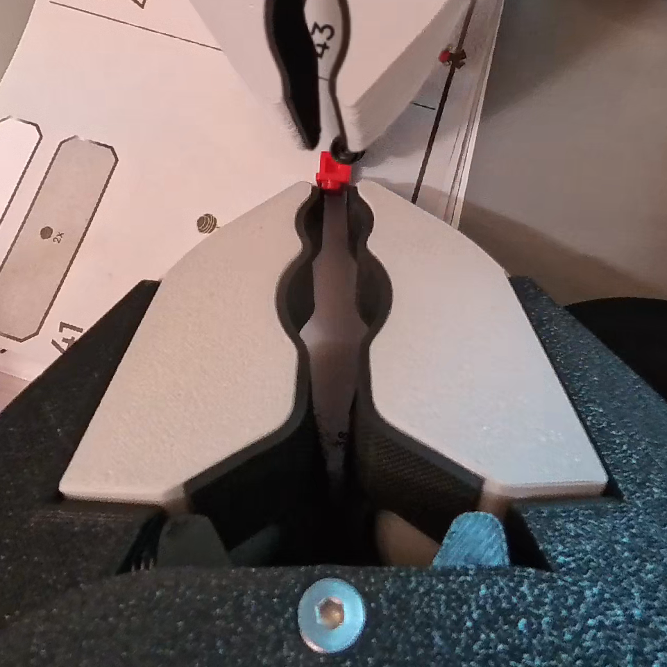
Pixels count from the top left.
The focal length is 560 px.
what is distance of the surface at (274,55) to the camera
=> around 10.2 cm
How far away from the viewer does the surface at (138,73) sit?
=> around 14.6 cm
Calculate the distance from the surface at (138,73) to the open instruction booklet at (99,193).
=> around 3.6 cm
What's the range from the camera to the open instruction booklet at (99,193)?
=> around 14.5 cm
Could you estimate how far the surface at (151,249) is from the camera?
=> around 14.5 cm
